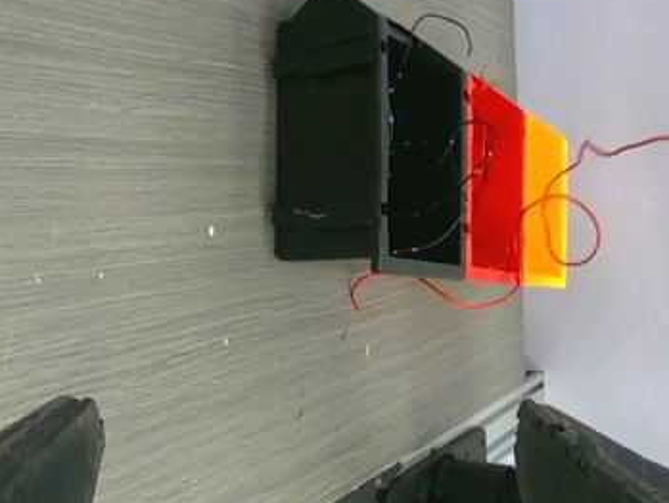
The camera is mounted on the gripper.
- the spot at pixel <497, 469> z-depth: 610 mm.
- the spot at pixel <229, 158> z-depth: 427 mm.
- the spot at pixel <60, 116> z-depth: 332 mm.
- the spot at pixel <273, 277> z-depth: 458 mm.
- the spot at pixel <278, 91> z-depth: 464 mm.
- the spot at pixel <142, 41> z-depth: 374 mm.
